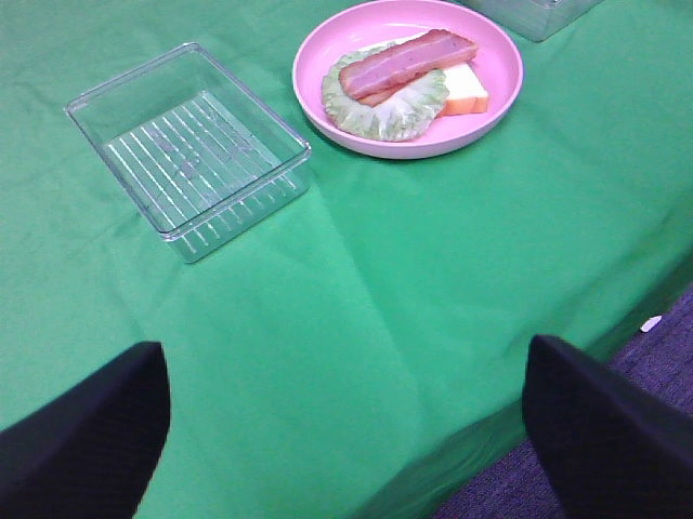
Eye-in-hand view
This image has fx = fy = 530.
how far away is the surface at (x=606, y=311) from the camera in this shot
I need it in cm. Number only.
39.1

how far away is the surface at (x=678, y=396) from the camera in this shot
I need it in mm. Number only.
1120

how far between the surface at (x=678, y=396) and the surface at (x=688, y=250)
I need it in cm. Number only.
87.9

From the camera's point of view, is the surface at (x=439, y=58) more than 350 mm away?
Yes

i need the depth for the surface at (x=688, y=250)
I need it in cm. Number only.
42.1

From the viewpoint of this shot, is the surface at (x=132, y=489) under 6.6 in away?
Yes

